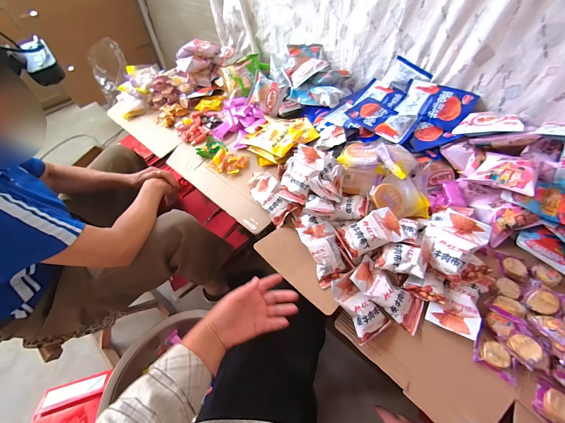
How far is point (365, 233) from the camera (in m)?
0.49
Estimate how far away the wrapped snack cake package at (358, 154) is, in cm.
61.0
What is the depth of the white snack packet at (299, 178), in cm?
60.5
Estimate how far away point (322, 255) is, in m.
0.52
